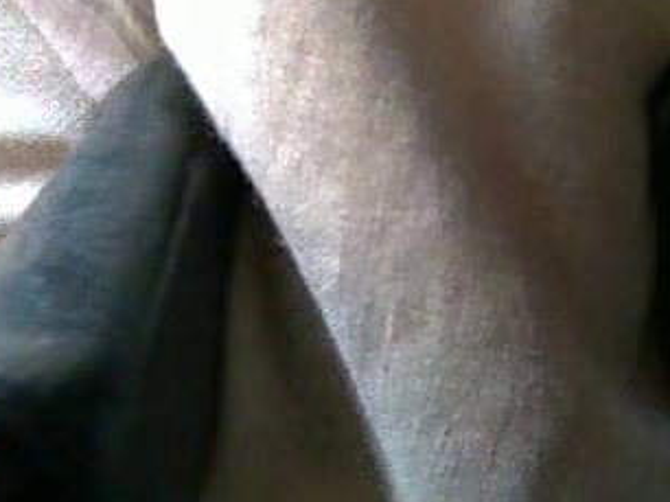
The distance from the camera to point (325, 198) comes out to 64 mm.
The depth at point (287, 360) is 73 mm.
The straight-line distance between point (644, 139) and point (257, 404) is 39 mm.
The depth of point (377, 204) is 63 mm.
The camera sees point (474, 16) at a depth of 62 mm.
From the viewpoint of this photo, point (500, 259) is 63 mm away.
